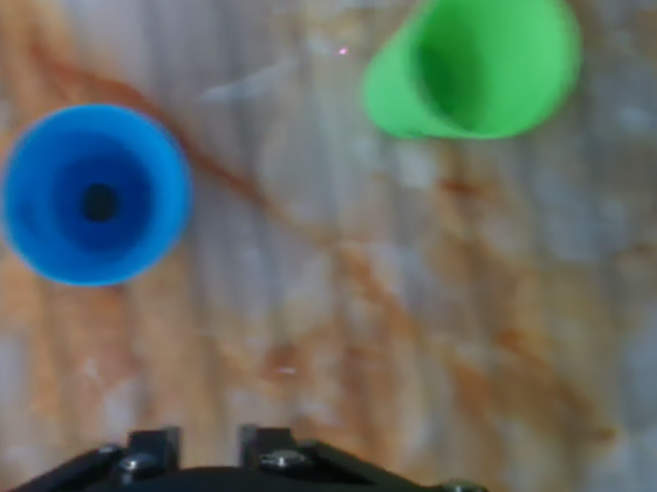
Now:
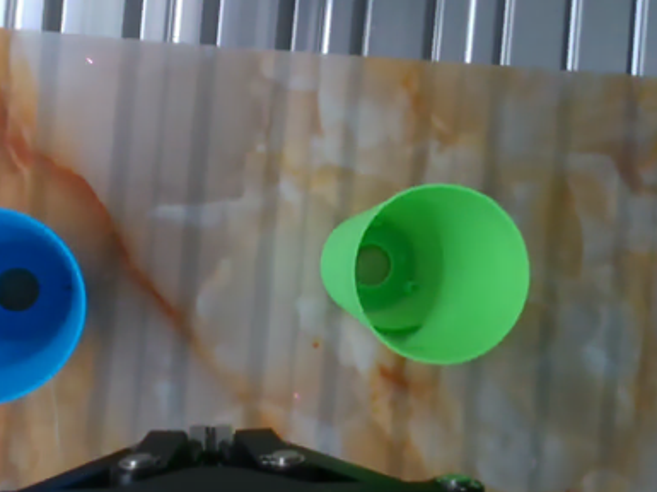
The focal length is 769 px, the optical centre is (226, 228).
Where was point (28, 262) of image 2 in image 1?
[102, 174]
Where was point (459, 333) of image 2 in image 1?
[514, 115]
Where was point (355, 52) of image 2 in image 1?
out of view
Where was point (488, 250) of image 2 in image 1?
[520, 31]
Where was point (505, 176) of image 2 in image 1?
out of view
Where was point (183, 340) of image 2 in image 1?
[258, 207]
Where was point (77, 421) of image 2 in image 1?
[188, 304]
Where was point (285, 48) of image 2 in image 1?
out of view
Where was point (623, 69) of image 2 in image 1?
out of view
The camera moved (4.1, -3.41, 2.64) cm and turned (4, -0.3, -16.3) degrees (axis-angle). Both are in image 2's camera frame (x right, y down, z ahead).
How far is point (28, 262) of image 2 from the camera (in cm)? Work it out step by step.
Match in image 1: (102, 174)
Lens distortion: small
With the camera's turn undone = (102, 174) rotated by (-4, 0.3, 16.3) degrees = (119, 195)
Shift in x = 119 - 28 = 91 px
Pixels from centre = 119 - 226 = -107 px
Depth = (focal length * move right - pixels from centre * move ahead) / shift = (769 * 4.1 - (-107) * 2.64) / 91 = (3152.9 - (-282.48)) / 91 = 3435.38 / 91 = 37.8 cm
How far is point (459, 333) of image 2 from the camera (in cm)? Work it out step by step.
Match in image 1: (514, 115)
Lens distortion: small
With the camera's turn undone = (514, 115) rotated by (-4, 0.3, 16.3) degrees = (530, 254)
Shift in y = 254 - 333 = -79 px
Pixels from centre = 254 - 228 = 26 px
Depth = (focal length * move down - pixels from centre * move ahead) / shift = (769 * (-3.41) - 26 * 2.64) / (-79) = (-2622.29 - 68.64) / (-79) = -2690.93 / (-79) = 34.1 cm
